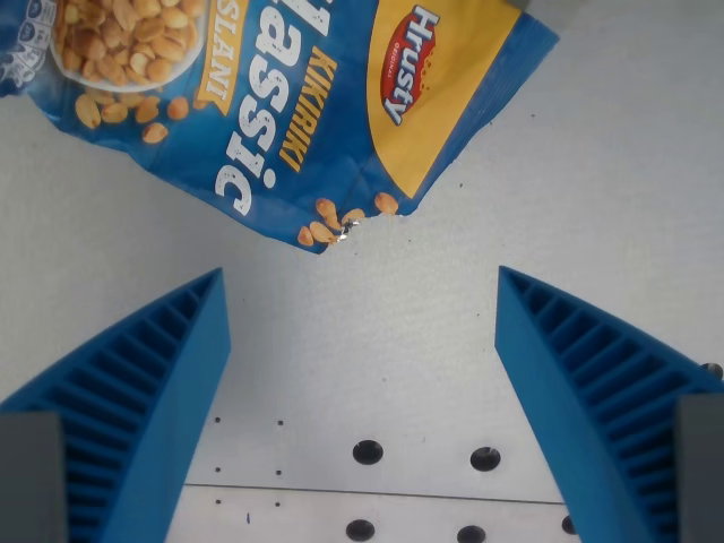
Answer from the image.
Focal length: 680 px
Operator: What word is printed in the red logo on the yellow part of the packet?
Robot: The red logo says "Hrusty".
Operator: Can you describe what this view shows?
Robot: A gripper with two blue ribbed fingers is open above a light grey surface with dark round holes near the bottom of the view. A blue and yellow snack bag with pictures of peanuts lies at the top, partly cut off by the edge of the photo.
Operator: Tell me if point x=98, y=46 is nearer to the camera than 600 mm. Format: JSON
Robot: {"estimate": true}
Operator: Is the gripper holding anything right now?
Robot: No, the space between its two fingers is empty.
Operator: Between point x=105, y=147 and point x=628, y=40, what's the distance in mm? Format: JSON
Robot: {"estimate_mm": 244}
